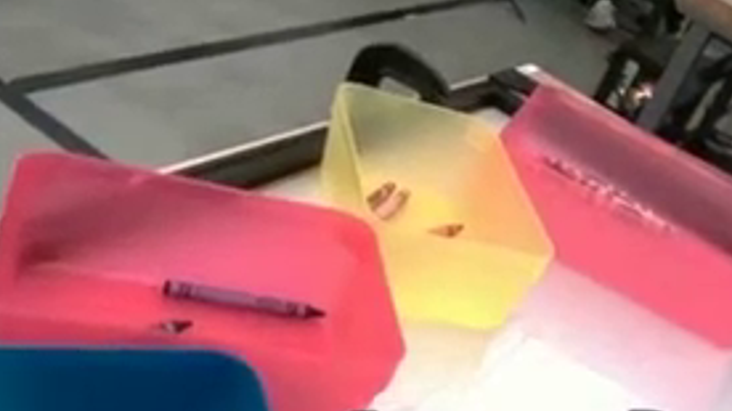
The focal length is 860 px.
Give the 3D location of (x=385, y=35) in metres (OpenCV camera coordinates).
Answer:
(0.075, -0.568, 3.004)

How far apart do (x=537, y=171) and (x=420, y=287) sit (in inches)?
6.71

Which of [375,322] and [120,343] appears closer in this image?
[120,343]

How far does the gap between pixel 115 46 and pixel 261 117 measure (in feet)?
1.38

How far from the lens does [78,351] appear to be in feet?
1.11

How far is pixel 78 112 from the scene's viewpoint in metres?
2.00

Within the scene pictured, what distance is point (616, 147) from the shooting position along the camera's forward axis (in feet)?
2.56

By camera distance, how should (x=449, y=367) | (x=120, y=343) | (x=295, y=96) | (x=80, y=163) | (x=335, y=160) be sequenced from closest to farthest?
(x=120, y=343) < (x=80, y=163) < (x=449, y=367) < (x=335, y=160) < (x=295, y=96)

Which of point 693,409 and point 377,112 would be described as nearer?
point 693,409

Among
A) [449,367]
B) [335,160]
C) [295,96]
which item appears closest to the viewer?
[449,367]

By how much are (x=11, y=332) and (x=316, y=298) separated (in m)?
0.19

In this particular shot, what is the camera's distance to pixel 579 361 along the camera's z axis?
0.57m

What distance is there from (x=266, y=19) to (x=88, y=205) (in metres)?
2.43

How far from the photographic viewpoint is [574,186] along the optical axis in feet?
2.10

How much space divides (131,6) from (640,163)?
80.96 inches

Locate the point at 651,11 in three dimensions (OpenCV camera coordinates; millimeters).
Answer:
(1179, -791, 3565)

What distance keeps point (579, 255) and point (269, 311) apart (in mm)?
277

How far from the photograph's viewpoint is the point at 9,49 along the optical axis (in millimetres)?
2137

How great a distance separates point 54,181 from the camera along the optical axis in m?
0.44

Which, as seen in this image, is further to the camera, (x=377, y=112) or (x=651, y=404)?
(x=377, y=112)

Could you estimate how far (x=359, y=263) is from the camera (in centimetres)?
48.7

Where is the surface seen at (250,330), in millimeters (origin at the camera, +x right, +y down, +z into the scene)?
(-63, 70, 480)

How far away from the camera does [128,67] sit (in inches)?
88.72
